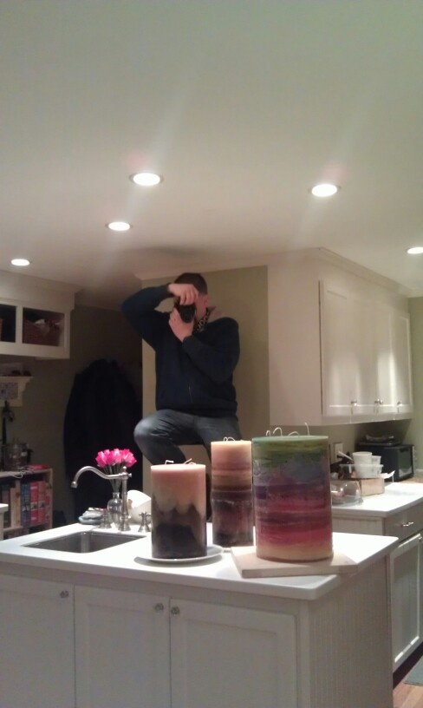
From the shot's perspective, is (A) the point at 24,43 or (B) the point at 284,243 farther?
(B) the point at 284,243

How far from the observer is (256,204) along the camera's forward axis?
2.73 meters

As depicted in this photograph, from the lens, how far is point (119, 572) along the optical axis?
1813 mm

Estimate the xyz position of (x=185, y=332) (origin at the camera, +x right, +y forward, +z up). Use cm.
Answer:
(-14, 327, 11)

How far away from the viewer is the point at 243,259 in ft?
12.1

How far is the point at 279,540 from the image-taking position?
171 centimetres

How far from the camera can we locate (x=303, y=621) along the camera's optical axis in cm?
158

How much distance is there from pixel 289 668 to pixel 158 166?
5.43ft

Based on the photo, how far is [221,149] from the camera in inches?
84.6

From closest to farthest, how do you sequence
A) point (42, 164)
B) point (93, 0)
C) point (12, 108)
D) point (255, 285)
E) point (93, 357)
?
point (93, 0), point (12, 108), point (42, 164), point (255, 285), point (93, 357)

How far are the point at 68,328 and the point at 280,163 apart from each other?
254cm

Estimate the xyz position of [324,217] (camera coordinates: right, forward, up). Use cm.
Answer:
(52, 294, 63)

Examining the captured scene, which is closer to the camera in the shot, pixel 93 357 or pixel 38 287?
pixel 38 287

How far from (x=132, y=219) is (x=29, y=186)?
56 cm

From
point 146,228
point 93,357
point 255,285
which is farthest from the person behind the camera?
point 93,357

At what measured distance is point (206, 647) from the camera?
1699mm

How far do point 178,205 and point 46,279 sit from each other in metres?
1.71

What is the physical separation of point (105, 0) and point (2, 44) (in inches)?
12.5

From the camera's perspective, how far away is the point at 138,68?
5.36 feet

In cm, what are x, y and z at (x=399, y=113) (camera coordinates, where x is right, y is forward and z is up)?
(56, 190, 72)

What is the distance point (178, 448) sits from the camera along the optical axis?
11.0 ft

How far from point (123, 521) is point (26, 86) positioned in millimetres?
1513

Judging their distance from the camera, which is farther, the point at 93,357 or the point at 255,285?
the point at 93,357
